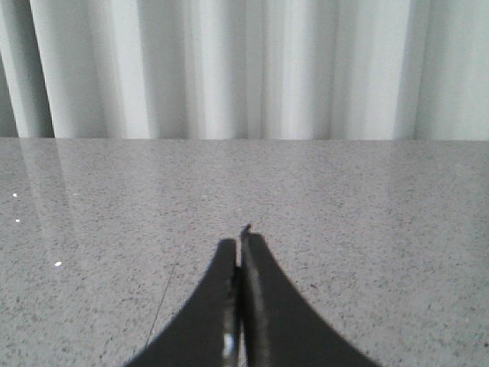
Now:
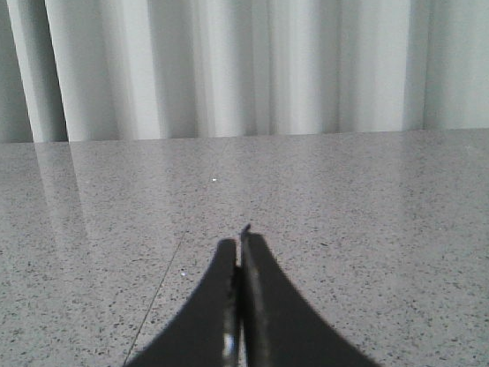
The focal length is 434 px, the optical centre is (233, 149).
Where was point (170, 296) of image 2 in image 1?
hidden
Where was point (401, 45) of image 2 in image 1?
[397, 54]
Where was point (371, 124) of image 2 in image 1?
[362, 132]
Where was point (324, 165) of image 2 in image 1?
[314, 181]
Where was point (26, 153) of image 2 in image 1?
[12, 151]
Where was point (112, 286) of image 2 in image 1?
[97, 331]
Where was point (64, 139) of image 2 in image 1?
[51, 135]
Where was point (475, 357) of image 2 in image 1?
out of view
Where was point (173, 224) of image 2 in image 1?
[160, 253]
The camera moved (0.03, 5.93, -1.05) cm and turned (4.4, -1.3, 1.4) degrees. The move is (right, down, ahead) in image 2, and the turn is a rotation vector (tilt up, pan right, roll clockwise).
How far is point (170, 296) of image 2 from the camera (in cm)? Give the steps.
Match in image 1: hidden, so can't triangulate
Depth ≈ 30.5 cm
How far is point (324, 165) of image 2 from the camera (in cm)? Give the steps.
Match in image 1: (314, 181)
Lens distortion: small
Without the rotation = (314, 181) rotated by (-4.4, 1.3, -1.4) degrees = (326, 213)
Parallax in y = 213 - 165 = 48 px
Pixels from centre = 213 - 149 = 64 px
Depth = (focal length × move down - pixels from centre × move ahead) / parallax = (434 × 5.93 - 64 × (-1.05)) / 48 = (2573.62 - (-67.2)) / 48 = 2640.82 / 48 = 55.0 cm
